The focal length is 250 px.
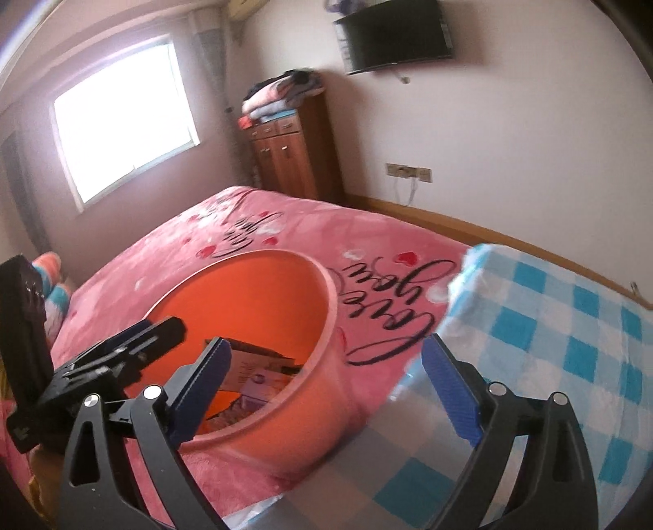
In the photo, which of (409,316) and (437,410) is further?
(409,316)

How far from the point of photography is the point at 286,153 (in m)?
1.848

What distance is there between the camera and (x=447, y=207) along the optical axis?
55.95 inches

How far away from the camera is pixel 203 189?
221.1 centimetres

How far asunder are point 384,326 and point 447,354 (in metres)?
0.348

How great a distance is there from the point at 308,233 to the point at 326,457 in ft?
2.007

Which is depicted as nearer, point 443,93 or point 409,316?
point 409,316

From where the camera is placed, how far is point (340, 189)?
2039 mm

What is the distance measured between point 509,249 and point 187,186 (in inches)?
100.38

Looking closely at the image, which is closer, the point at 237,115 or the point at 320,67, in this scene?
the point at 320,67

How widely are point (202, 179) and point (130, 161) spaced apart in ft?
2.683

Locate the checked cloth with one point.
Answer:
[571,326]

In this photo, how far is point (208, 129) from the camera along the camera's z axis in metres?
1.992

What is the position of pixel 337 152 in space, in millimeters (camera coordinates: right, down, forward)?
(69, -937, 1859)

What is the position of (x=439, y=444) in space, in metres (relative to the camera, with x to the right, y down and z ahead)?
(0.102, 0.162, 0.174)

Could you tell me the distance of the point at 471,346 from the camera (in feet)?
0.804

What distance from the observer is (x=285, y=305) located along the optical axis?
10.91 inches

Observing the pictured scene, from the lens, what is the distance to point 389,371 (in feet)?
1.171

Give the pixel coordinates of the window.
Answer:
(123, 126)
